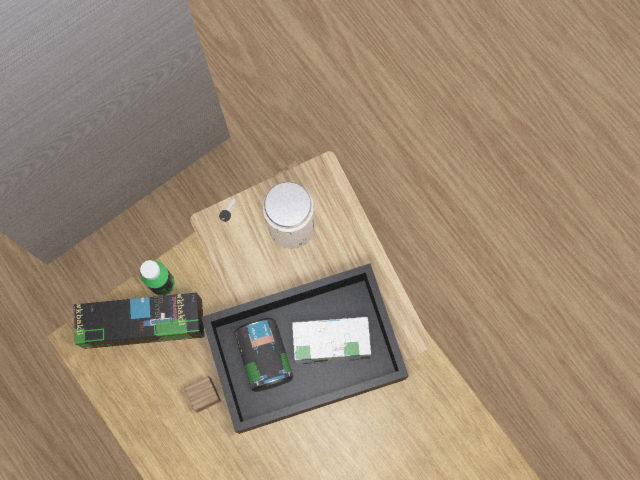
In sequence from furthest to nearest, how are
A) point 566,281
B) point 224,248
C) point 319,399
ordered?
point 566,281 > point 224,248 > point 319,399

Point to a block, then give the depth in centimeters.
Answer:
(202,394), 165.0 centimeters

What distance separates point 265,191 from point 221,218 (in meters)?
0.09

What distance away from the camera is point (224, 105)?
2543 millimetres

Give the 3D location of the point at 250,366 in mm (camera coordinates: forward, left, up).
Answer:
(1637, 116, -211)

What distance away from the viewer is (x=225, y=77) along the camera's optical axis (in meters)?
2.56

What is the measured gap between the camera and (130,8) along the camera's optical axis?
169.0 centimetres

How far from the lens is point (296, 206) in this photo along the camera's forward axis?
63.36 inches

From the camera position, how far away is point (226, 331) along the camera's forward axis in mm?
1715

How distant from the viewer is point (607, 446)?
2328 mm

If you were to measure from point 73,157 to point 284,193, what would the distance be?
627mm

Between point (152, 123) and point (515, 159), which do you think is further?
point (515, 159)

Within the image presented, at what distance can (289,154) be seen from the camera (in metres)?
2.51

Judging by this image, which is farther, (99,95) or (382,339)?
(99,95)

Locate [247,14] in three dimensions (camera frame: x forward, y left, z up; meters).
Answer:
(2.601, 0.192, 0.599)

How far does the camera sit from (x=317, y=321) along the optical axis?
164.0 cm

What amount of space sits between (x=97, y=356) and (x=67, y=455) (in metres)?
0.74

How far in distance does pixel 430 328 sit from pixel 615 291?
0.47 meters

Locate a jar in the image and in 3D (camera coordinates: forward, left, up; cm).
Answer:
(289, 215), at (160.6, 5.0, 4.0)
